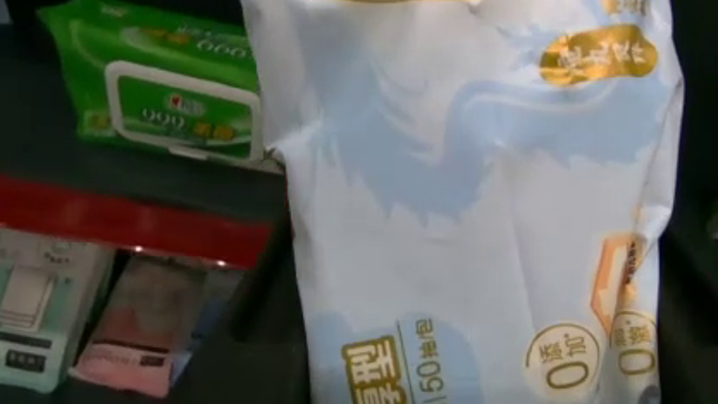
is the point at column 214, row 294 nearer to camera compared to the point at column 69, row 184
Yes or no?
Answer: no
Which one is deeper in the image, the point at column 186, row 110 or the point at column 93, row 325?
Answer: the point at column 93, row 325
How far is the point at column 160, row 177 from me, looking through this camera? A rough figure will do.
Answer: 0.46 meters
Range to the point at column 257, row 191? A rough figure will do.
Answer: 0.47 meters
